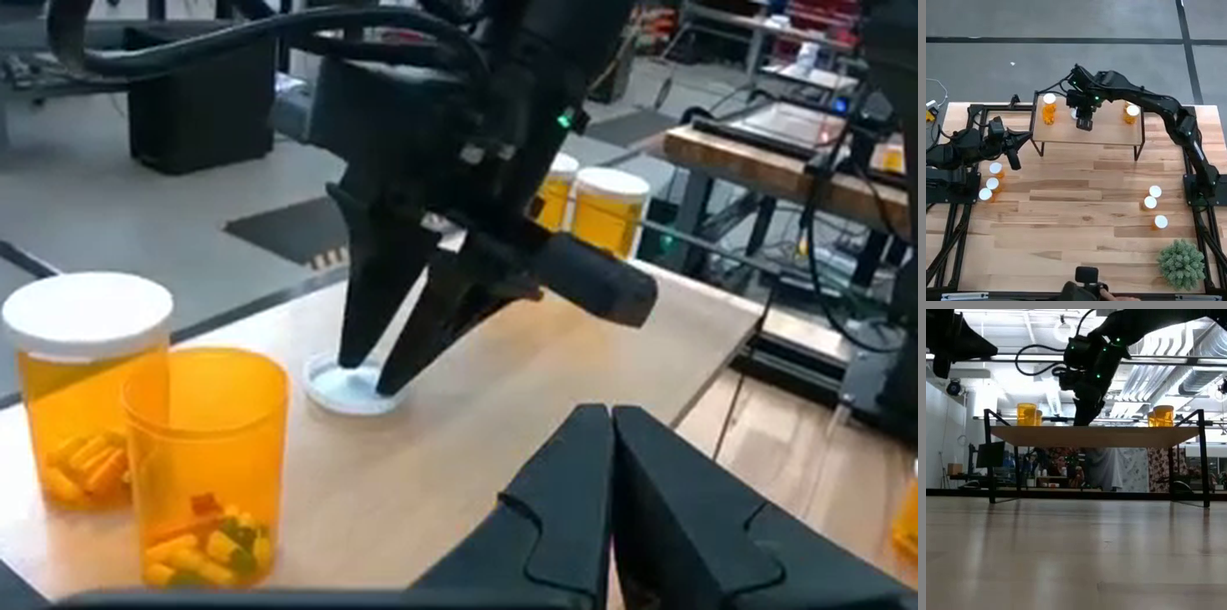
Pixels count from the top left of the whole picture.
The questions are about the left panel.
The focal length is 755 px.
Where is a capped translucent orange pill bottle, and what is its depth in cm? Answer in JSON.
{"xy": [86, 386], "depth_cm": 21.8}
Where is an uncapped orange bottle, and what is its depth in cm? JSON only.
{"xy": [206, 472], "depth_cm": 20.4}
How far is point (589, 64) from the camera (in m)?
0.28
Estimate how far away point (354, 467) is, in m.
0.29
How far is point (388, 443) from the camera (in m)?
0.30
